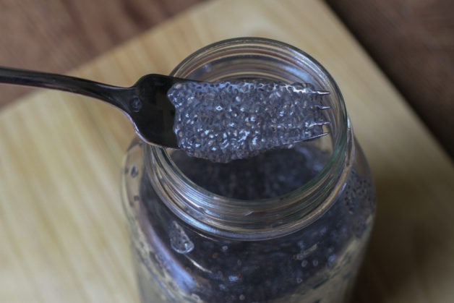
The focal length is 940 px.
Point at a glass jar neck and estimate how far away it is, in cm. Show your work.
Pixel: (270, 208)
Edge pixels: (232, 237), (284, 43)
Size in pixels = √((284 − 232)² + (237 − 43)²) = 201 px
Physical size ≈ 6.8 cm
Depth = focal length × physical size / size in pixels = 940 × 6.8 / 201 = 31.8 cm
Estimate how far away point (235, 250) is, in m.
0.33
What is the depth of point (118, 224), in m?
0.42
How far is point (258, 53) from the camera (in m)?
0.34
